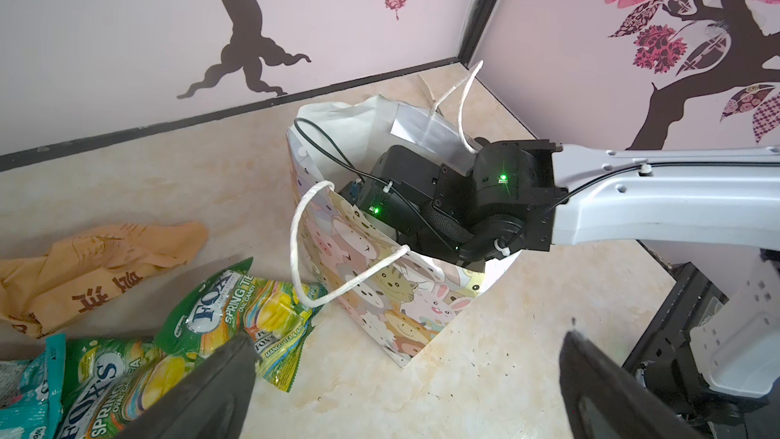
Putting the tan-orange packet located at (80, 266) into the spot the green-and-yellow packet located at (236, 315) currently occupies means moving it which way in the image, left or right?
right
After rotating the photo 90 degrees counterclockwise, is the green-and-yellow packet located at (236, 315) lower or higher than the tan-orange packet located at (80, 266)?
higher
